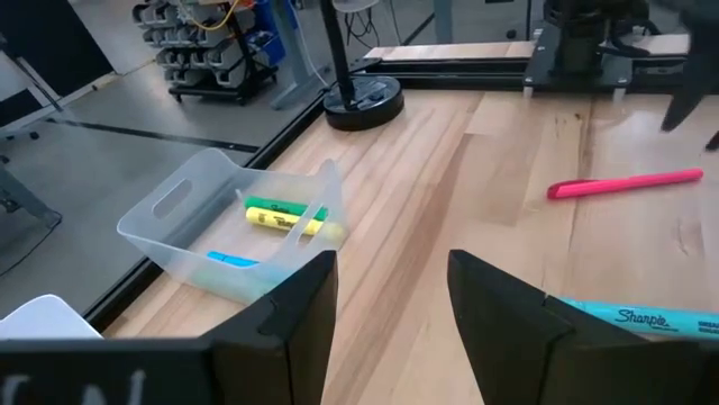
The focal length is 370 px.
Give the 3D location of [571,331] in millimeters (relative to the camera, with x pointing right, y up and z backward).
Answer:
(35, -21, -61)

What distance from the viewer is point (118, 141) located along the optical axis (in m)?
3.137

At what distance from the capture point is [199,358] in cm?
3.5

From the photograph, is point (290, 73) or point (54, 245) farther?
point (290, 73)

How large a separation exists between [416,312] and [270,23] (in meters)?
3.377

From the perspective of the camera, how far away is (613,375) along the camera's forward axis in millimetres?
46

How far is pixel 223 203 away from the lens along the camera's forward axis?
1.511ft

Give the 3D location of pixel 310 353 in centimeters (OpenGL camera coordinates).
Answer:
(-1.0, -3.0, -7.3)

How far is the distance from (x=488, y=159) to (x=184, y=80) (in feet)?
11.709

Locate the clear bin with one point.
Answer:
(226, 230)

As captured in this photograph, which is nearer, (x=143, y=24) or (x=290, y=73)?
(x=143, y=24)

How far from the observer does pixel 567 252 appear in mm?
313

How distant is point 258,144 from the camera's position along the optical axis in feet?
8.293

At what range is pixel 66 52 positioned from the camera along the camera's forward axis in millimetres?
3847

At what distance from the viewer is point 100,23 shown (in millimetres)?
3982

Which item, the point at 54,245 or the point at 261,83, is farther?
the point at 261,83

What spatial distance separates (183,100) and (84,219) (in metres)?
1.637

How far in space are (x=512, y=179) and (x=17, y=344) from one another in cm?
41.4
